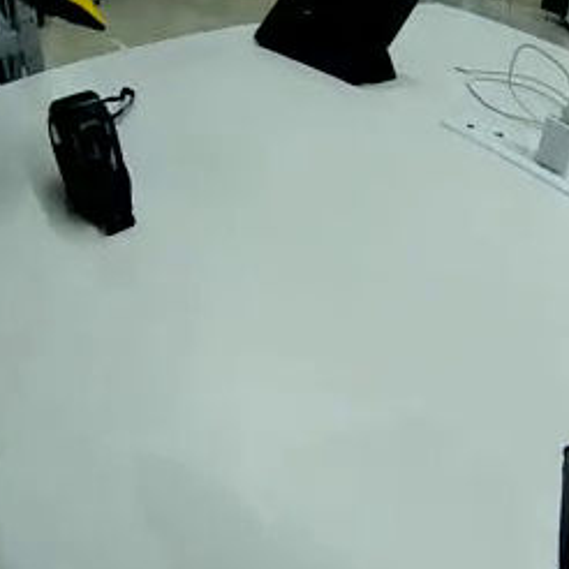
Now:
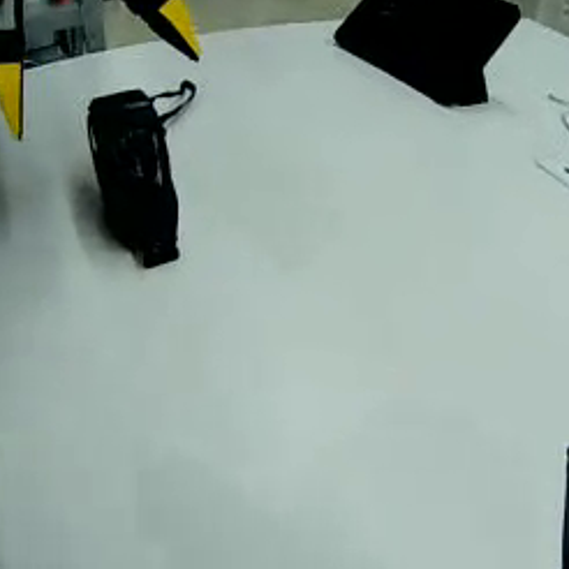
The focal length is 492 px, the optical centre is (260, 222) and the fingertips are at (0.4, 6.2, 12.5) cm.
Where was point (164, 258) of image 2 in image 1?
[123, 226]
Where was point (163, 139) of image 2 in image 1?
[113, 128]
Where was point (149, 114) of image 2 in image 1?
[100, 108]
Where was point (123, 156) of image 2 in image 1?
[82, 141]
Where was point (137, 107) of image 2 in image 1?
[89, 104]
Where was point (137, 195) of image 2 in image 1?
[95, 180]
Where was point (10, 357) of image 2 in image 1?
out of view
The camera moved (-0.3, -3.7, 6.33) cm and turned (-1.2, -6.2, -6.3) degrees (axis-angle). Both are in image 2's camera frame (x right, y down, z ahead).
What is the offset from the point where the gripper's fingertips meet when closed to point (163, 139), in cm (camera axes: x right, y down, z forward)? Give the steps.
Same point in image 1: (113, 128)
Lens distortion: too large to triangulate
Depth by eye ≈ 29.4 cm
Right of the camera ≈ -6.0 cm
Down from the camera ≈ -5.1 cm
From the fingertips = (right, down, depth) − fingertips = (-6.0, -5.1, 29.4) − (0.4, 6.2, 12.5) = (-6.4, -11.3, 16.9) cm
Is that point where the fingertips would close? no
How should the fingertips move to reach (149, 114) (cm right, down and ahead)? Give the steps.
Same point in image 1: (100, 108)
Lens distortion: too large to triangulate
Depth by eye ≈ 28.9 cm
Right of the camera ≈ -6.8 cm
Down from the camera ≈ -6.6 cm
From the fingertips = (right, down, depth) − fingertips = (-6.8, -6.6, 28.9) − (0.4, 6.2, 12.5) = (-7.2, -12.8, 16.4) cm
Is that point where the fingertips would close? no
